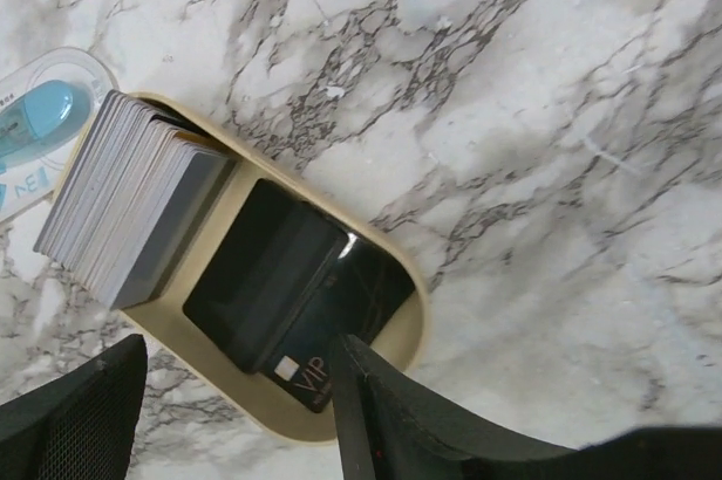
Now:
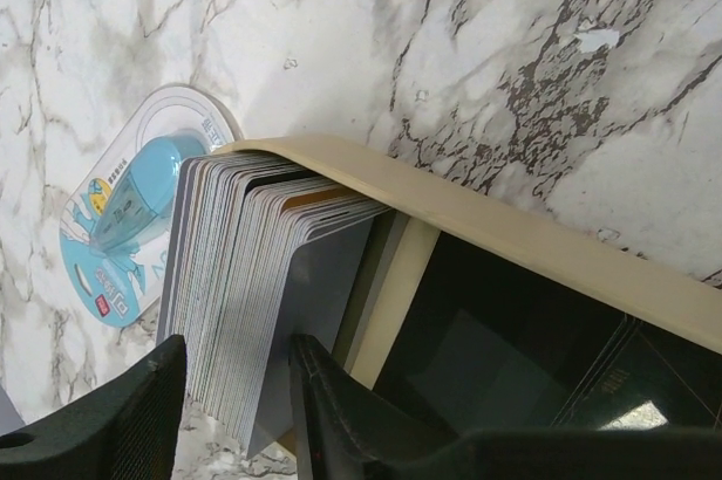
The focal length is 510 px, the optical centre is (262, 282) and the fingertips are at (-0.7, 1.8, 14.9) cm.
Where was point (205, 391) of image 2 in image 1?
[77, 265]
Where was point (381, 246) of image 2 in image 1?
[220, 186]
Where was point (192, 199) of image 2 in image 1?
[108, 118]
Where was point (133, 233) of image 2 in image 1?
[5, 153]
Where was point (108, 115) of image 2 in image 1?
[5, 56]
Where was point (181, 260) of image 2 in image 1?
[83, 166]
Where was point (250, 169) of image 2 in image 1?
[153, 108]
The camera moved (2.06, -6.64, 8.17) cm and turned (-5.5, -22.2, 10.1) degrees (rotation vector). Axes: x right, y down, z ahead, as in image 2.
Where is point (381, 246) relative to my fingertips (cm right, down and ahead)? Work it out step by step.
Same point in image 1: (220, 186)
Lens distortion: small
With the camera's turn undone = (220, 186) rotated by (5.5, 22.2, -10.1) degrees = (401, 120)
Disparity in y = 120 - 246 = -126 px
Pixels from centre = 120 - 282 = -162 px
Depth = (focal length · move down - pixels from centre · move ahead) / disparity = (510 · (-6.64) - (-162) · 8.17) / (-126) = (-3386.4 - (-1323.54)) / (-126) = -2062.86 / (-126) = 16.4 cm
Right of the camera = (x - centre x) · depth / focal length = (381 - 262) · 16.4 / 510 = 3.8 cm
Down from the camera = (y - centre y) · depth / focal length = (246 - 282) · 16.4 / 510 = -1.2 cm
Offset = (right, down, depth) - fingertips = (3.8, -1.2, 16.4) - (-0.7, 1.8, 14.9) = (4.5, -3.0, 1.5) cm
Would the fingertips close on that exact spot? no
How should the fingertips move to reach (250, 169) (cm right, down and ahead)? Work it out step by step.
Same point in image 1: (153, 108)
Lens distortion: small
With the camera's turn undone = (153, 108) rotated by (5.5, 22.2, -10.1) degrees = (318, 60)
Disparity in y = 60 - 169 = -109 px
Pixels from centre = 60 - 282 = -222 px
Depth = (focal length · move down - pixels from centre · move ahead) / disparity = (510 · (-6.64) - (-222) · 8.17) / (-109) = (-3386.4 - (-1813.74)) / (-109) = -1572.66 / (-109) = 14.4 cm
Right of the camera = (x - centre x) · depth / focal length = (250 - 262) · 14.4 / 510 = -0.3 cm
Down from the camera = (y - centre y) · depth / focal length = (169 - 282) · 14.4 / 510 = -3.2 cm
Offset = (right, down, depth) - fingertips = (-0.3, -3.2, 14.4) - (-0.7, 1.8, 14.9) = (0.4, -5.0, -0.5) cm
Would the fingertips close on that exact spot? no
